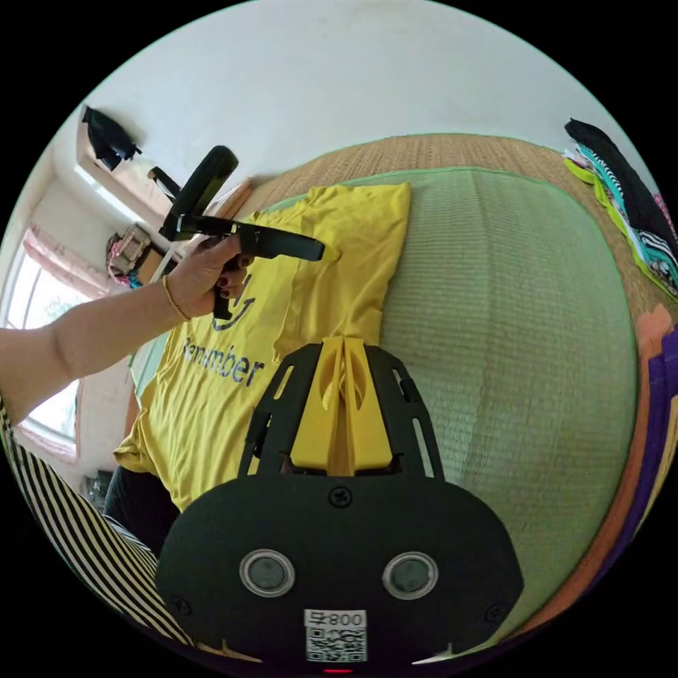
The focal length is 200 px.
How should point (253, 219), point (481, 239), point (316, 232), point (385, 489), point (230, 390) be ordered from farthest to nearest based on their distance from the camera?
point (253, 219)
point (316, 232)
point (230, 390)
point (481, 239)
point (385, 489)

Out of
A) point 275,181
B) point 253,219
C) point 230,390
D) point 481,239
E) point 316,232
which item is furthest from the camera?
point 275,181

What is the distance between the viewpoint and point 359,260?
25.1 cm

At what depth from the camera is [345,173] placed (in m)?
0.39

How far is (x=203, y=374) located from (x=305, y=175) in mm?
634

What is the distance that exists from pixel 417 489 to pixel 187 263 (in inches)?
10.22

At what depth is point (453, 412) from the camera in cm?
15.2

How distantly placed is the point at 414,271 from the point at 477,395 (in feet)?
0.49

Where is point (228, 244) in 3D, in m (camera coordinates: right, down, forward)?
(-0.116, -0.102, 0.167)

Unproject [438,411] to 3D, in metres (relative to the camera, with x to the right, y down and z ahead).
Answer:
(0.086, 0.059, 0.158)

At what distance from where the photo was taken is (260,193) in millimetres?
612

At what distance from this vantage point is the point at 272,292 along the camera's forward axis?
0.31 m

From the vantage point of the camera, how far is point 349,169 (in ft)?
1.27

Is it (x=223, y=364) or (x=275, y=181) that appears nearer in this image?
(x=223, y=364)

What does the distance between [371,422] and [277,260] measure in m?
0.35

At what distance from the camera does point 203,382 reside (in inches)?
11.92

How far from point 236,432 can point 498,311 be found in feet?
1.12

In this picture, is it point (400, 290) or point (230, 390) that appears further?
point (230, 390)

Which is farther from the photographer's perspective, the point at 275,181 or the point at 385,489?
the point at 275,181

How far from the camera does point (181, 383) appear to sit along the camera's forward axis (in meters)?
0.35

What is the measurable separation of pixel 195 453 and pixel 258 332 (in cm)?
23.9

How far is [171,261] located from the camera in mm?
1682

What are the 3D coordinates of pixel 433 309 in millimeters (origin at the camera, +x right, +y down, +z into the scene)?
(95, -37, 190)
